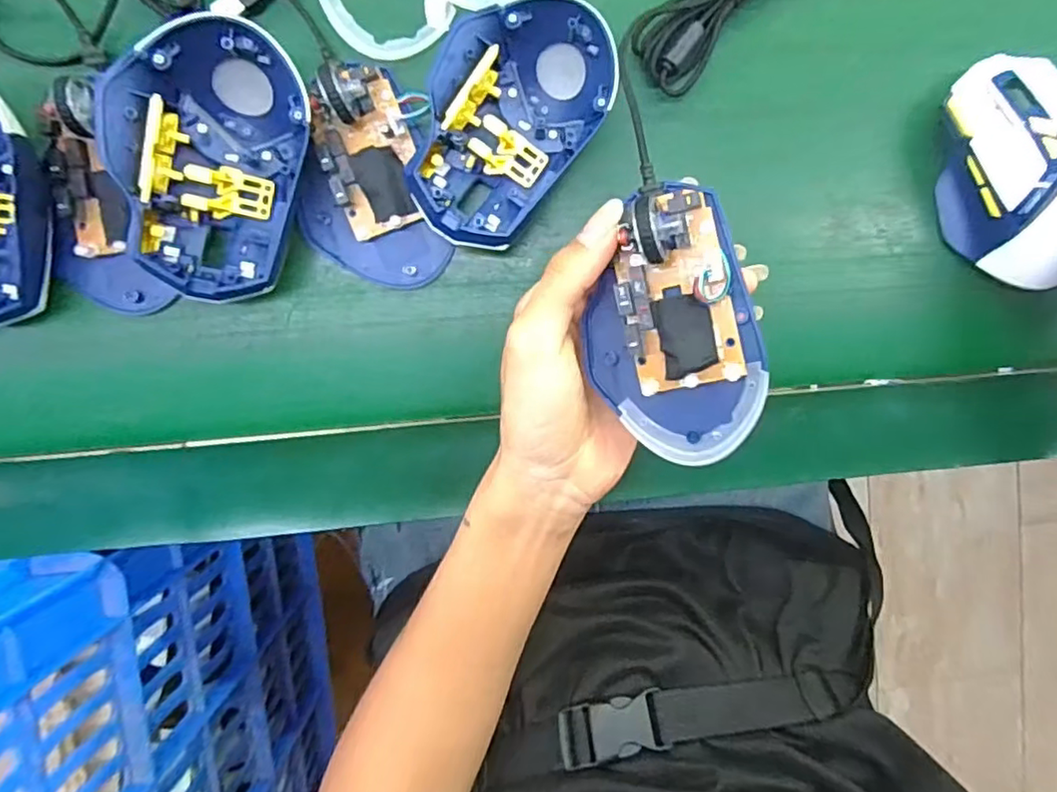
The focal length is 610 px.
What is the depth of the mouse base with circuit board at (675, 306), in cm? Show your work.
Endpoints: (625, 201), (719, 463)
Physical size ~ 11.4 cm
Size in pixels = sqrt((719 - 625)**2 + (463 - 201)**2) = 278 px
Distance from the camera = focal length * physical size / size in pixels = 610 * 11.4 / 278 = 25.0 cm
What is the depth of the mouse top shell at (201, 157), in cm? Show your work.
Endpoints: (201, 11), (201, 301)
Physical size ~ 13.3 cm
Size in pixels = 301 - 11 = 290 px
Distance from the camera = focal length * physical size / size in pixels = 610 * 13.3 / 290 = 28.0 cm
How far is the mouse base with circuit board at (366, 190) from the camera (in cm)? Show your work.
Endpoints: (344, 62), (400, 289)
Physical size ~ 11.3 cm
Size in pixels = sqrt((400 - 344)**2 + (289 - 62)**2) = 234 px
Distance from the camera = focal length * physical size / size in pixels = 610 * 11.3 / 234 = 29.5 cm
